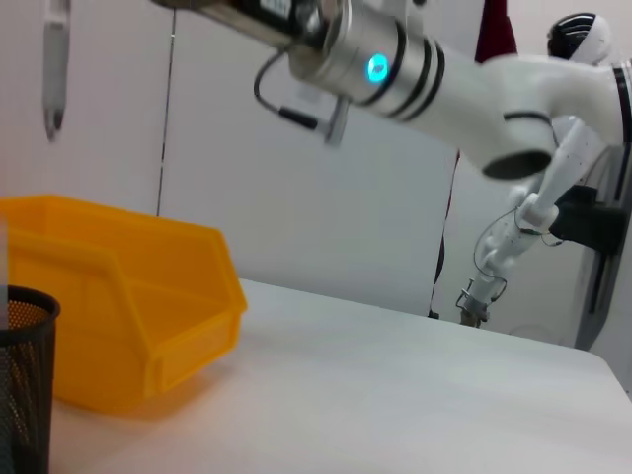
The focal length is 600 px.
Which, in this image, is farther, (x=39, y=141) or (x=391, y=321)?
(x=39, y=141)

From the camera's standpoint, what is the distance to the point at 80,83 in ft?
2.677

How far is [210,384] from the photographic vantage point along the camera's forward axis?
19.36 inches

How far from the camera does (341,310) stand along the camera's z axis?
0.739 meters

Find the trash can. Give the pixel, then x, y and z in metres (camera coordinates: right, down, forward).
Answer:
(30, 395), at (-0.140, 0.078, 0.304)

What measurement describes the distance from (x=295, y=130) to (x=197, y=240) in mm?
325

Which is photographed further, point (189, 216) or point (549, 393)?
point (189, 216)

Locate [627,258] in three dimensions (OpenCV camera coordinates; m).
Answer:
(0.887, 0.052, 1.696)

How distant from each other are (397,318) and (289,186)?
0.734 feet

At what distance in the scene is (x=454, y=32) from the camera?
731 mm

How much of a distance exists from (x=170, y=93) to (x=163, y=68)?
0.107 ft

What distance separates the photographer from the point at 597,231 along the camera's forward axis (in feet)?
5.762

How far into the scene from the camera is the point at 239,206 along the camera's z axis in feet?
2.688

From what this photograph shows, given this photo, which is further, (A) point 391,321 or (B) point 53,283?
(A) point 391,321

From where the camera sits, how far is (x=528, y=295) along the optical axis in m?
2.225

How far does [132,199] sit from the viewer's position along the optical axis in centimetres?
83.6

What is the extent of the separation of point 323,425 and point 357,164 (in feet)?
1.331

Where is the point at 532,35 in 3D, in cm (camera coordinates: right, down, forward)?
(77.4, -71.1, 210.8)
